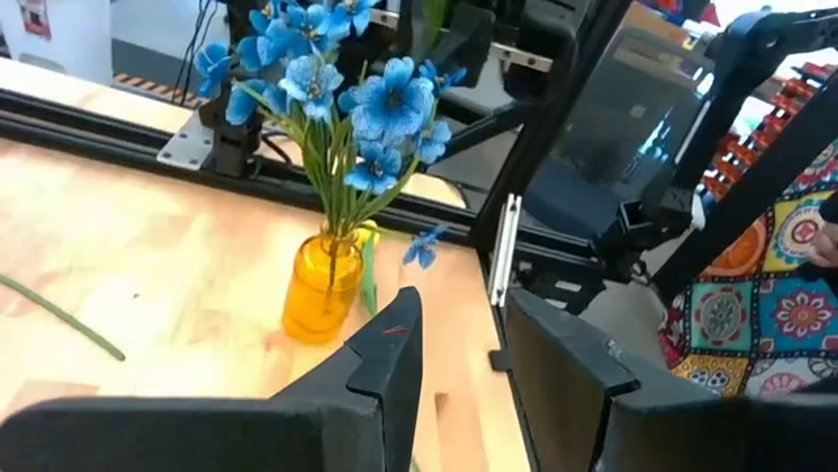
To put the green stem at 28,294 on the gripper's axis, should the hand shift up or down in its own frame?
Shift down.
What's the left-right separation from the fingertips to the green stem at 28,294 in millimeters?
I'd say 346 mm left.
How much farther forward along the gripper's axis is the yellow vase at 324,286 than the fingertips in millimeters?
Close to 243 mm.
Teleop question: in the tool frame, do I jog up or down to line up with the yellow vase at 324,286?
It's down in the gripper's frame.
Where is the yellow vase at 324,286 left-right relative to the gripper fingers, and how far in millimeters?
About 98 mm left, I think.
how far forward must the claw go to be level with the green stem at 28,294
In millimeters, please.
222 mm ahead.
